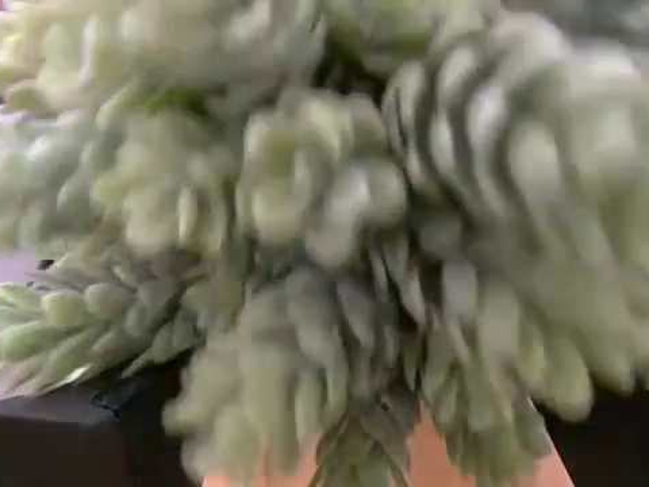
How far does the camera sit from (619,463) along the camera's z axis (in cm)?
6.9

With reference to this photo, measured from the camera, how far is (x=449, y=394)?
0.068 metres

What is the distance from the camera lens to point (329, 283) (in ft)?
0.229

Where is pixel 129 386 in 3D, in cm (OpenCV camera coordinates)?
(-2.9, 2.1, 6.6)

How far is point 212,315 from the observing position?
0.073 meters

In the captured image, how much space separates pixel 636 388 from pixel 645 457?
0.035ft

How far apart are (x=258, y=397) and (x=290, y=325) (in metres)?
0.012

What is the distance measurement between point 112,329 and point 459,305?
0.057 m

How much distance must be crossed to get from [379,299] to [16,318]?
0.061 m

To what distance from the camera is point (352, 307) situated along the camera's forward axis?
69 mm

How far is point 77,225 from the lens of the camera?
2.84 inches

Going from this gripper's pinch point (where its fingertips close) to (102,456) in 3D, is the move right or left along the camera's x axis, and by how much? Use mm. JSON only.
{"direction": "left", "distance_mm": 43}

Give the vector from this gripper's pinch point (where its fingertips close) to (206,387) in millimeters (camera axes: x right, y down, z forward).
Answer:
(-33, 2, -41)

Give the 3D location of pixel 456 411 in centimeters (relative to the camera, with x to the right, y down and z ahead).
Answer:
(2.1, 2.7, 6.9)

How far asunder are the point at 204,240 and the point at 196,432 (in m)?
0.030

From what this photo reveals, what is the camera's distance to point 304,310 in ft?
0.224

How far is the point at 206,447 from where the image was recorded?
68mm

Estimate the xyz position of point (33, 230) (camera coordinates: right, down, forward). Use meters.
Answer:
(-0.047, -0.002, 0.072)

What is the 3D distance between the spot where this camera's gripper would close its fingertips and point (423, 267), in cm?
4.6

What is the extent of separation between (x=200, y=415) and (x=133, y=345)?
18 mm

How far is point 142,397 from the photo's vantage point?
0.212 ft
